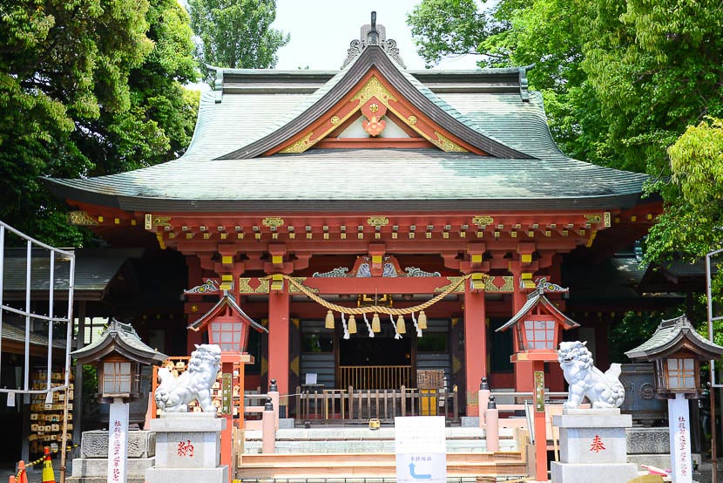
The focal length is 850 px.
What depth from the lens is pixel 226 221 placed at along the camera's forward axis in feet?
48.7

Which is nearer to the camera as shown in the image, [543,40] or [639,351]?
[639,351]

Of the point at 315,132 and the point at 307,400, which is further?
the point at 315,132

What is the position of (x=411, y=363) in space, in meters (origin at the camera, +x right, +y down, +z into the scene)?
(1.04, 2.54, 17.52)

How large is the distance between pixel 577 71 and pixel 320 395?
14.4 meters

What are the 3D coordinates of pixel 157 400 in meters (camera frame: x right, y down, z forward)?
(-2.54, 1.97, 10.50)

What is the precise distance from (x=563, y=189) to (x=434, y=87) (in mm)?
6510

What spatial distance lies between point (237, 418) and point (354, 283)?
339cm

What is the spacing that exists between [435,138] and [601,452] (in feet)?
27.0

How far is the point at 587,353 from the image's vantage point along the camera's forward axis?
10680 millimetres

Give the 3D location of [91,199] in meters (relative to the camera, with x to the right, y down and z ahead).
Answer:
(-4.68, -0.73, 14.69)

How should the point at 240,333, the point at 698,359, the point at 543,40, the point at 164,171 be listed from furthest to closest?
the point at 543,40, the point at 164,171, the point at 240,333, the point at 698,359

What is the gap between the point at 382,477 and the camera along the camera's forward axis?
11828mm

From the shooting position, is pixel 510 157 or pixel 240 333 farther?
pixel 510 157

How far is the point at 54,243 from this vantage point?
19609 mm

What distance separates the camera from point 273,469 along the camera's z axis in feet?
38.8

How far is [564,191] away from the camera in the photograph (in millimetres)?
15086

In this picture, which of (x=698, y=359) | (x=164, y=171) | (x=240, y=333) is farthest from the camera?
(x=164, y=171)

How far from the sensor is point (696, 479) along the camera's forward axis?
1304 centimetres

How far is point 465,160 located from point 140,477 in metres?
8.72

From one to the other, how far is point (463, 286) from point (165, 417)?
6909 mm

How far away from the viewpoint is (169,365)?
12273 millimetres

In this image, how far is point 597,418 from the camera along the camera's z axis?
10492mm
